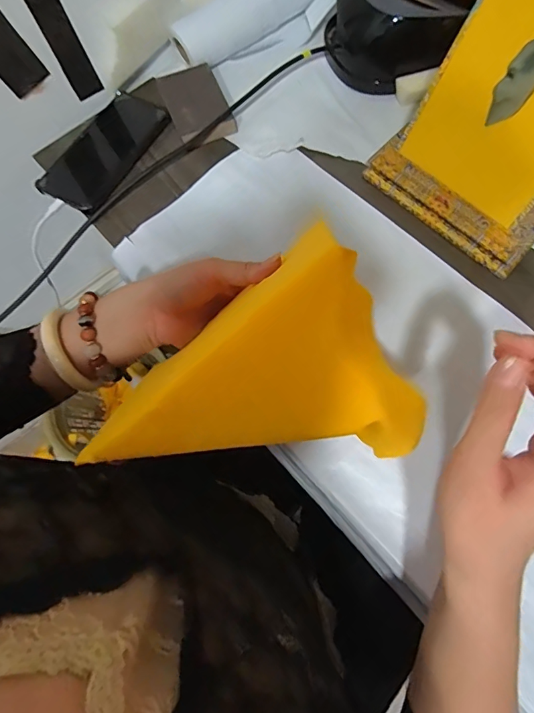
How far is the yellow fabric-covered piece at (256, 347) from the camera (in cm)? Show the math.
Opposite edges: (93, 436), (421, 436)
Physical size across the line of sight ≈ 19.1 cm
Size in the image = 421 − 93 = 328 px
Focal length ≈ 440 px
Distance = focal length × physical size ÷ size in the image = 440 × 19.1 ÷ 328 = 25.6 cm
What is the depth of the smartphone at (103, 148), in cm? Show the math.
Opposite edges: (150, 102), (62, 202)
Physical size across the line of sight ≈ 16.3 cm
Size in the image = √((150 − 62)² + (202 − 102)²) = 133 px
Distance = focal length × physical size ÷ size in the image = 440 × 16.3 ÷ 133 = 53.9 cm
